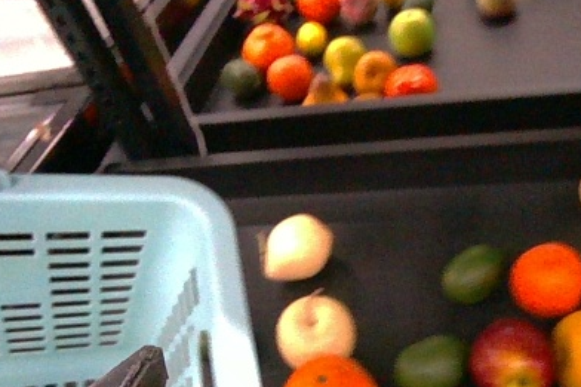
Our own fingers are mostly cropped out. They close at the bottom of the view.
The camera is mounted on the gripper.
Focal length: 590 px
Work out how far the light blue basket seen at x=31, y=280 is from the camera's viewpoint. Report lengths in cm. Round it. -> Close to 35 cm.
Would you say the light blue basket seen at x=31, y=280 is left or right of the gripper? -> From what I can see, left.
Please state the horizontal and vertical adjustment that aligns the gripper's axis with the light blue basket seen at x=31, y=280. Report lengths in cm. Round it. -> It's 21 cm to the left and 13 cm down in the gripper's frame.
